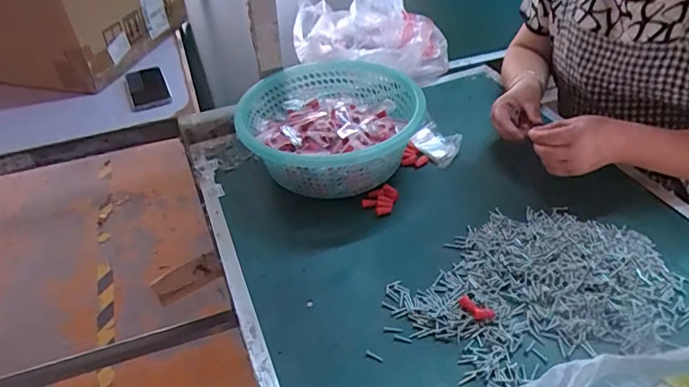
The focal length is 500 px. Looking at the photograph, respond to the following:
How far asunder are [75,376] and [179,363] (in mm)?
256

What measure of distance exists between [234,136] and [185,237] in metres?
1.011

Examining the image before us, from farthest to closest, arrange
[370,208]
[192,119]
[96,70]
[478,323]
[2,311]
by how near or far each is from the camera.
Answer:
[2,311]
[96,70]
[192,119]
[370,208]
[478,323]

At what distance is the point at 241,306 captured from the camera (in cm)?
59.6

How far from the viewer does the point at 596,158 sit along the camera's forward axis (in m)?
0.668

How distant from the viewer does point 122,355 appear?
49.39 inches

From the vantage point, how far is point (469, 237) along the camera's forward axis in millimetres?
654

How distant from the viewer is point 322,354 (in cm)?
54.6

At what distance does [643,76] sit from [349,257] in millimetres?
525

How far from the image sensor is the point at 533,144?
696mm

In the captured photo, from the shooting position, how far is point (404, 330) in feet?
1.832

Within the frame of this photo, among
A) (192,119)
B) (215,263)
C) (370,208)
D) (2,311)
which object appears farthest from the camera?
(2,311)

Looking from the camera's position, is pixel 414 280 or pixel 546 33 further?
pixel 546 33

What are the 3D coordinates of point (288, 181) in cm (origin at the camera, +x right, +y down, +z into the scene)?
(-7.9, -1.7, 71.2)

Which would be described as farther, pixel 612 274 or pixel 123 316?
pixel 123 316

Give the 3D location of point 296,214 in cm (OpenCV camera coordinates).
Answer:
(-6.7, 2.9, 70.8)

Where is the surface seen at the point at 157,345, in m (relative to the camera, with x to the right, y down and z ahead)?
(-0.466, 0.381, 1.249)

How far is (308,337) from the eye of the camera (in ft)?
1.840

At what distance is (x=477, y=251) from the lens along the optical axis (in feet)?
2.081

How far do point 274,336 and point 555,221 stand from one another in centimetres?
39.1

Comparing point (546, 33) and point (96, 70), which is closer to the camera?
point (546, 33)

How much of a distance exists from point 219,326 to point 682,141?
109.1 centimetres

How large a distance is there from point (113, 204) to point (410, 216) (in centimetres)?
148.2
